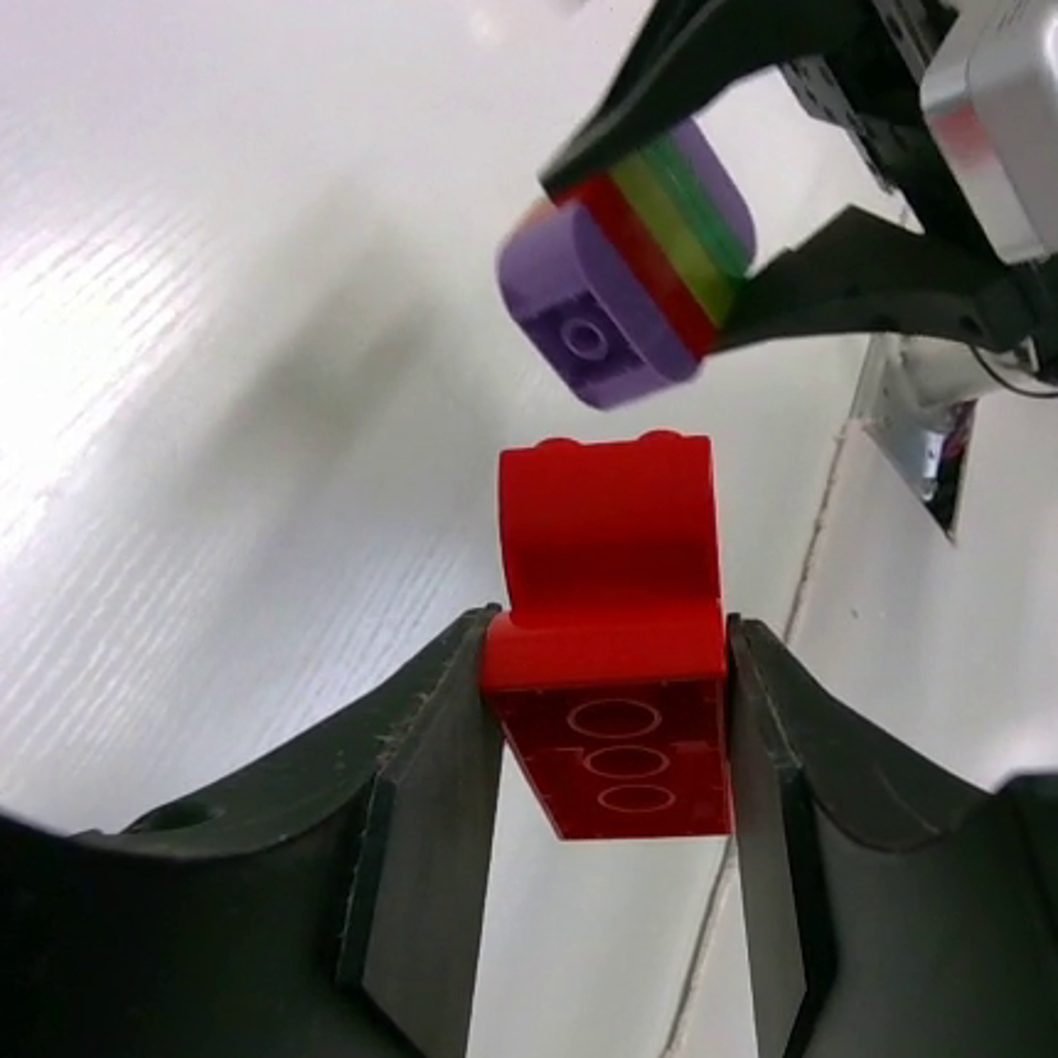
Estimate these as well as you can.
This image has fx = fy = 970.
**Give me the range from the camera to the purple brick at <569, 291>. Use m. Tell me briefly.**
From the lens, the purple brick at <569, 291> is about 0.270 m away.

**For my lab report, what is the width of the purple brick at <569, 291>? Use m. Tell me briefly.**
A gripper closing on the purple brick at <569, 291> needs an opening of about 0.035 m.

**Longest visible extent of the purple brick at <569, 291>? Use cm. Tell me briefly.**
Measured end to end, the purple brick at <569, 291> is approximately 6.0 cm.

